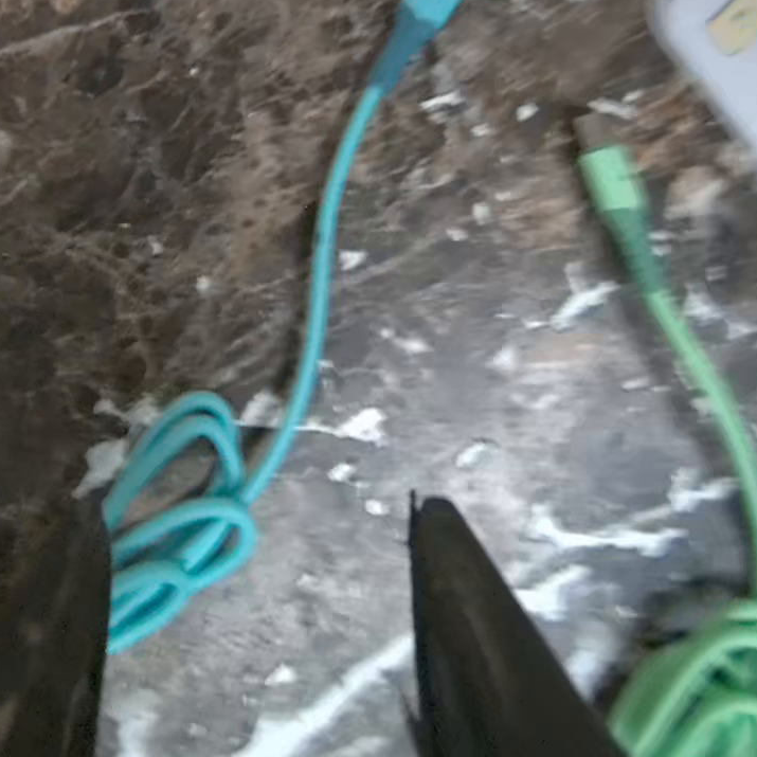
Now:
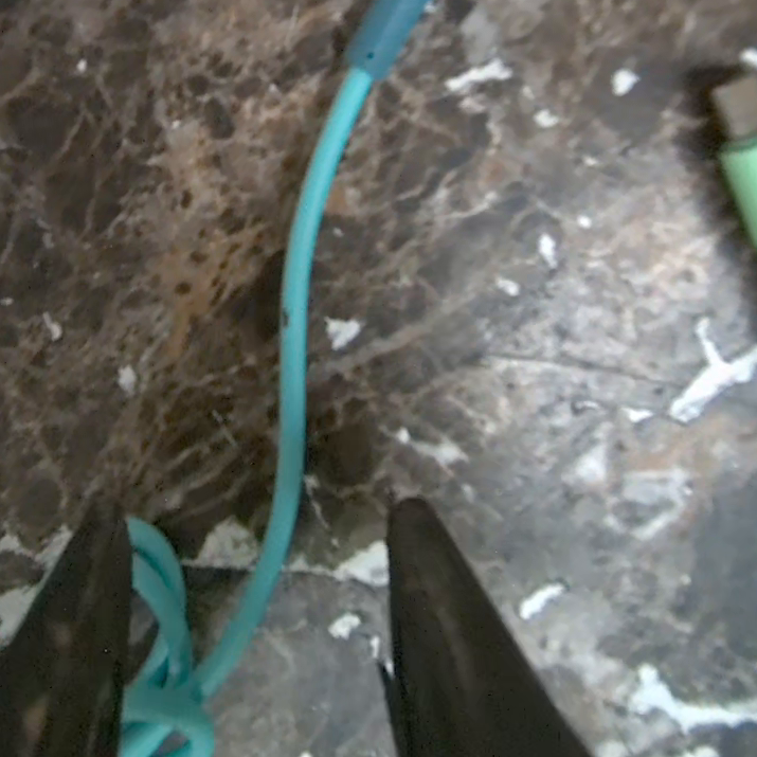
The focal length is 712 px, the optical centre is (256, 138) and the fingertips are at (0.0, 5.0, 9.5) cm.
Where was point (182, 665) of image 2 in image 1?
[235, 483]
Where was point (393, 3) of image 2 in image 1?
[395, 50]
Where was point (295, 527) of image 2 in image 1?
[311, 397]
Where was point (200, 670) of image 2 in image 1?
[244, 489]
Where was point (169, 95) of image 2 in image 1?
[249, 95]
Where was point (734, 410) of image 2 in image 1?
[588, 323]
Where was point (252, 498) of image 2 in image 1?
[282, 375]
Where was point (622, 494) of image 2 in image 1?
[522, 379]
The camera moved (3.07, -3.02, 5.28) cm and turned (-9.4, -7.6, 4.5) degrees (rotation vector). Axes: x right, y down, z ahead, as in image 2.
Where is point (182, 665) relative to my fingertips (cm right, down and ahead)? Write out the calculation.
Match in image 1: (235, 483)
Lens distortion: small
With the camera's turn undone = (235, 483) rotated by (9.4, 7.6, -4.5) degrees = (349, 347)
Parallax in y = 347 − 665 = -318 px
Pixels from centre = 347 − 138 = 209 px
Depth = (focal length × move down − pixels from centre × move ahead) ÷ parallax = (712 × (-3.02) − 209 × 5.28) ÷ (-318) = (-2150.24 − 1103.52) ÷ (-318) = -3253.76 ÷ (-318) = 10.2 cm
Right of the camera ≈ -1.1 cm
Down from the camera ≈ 7.1 cm
From the fingertips = (right, down, depth) − fingertips = (-1.1, 7.1, 10.2) − (0.0, 5.0, 9.5) = (-1.1, 2.1, 0.7) cm
Between the fingers? no
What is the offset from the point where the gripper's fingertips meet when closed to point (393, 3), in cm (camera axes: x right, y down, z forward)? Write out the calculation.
Match in image 1: (395, 50)
Lens distortion: small
With the camera's turn undone = (395, 50) rotated by (9.4, 7.6, -4.5) degrees = (491, -93)
Parallax in x = 491 − 393 = 98 px
Pixels from centre = 491 − 256 = 235 px
Depth = (focal length × move right − pixels from centre × move ahead) ÷ parallax = (712 × 3.07 − 235 × 5.28) ÷ 98 = (2185.84 − 1240.8) ÷ 98 = 945.04 ÷ 98 = 9.6 cm
Right of the camera = (x − centre x) × depth ÷ focal length = (393 − 256) × 9.6 ÷ 712 = 1.8 cm
Down from the camera = (y − centre y) × depth ÷ focal length = (3 − 138) × 9.6 ÷ 712 = -1.8 cm
From the fingertips = (right, down, depth) − fingertips = (1.8, -1.8, 9.6) − (0.0, 5.0, 9.5) = (1.8, -6.8, 0.1) cm
Between the fingers? no
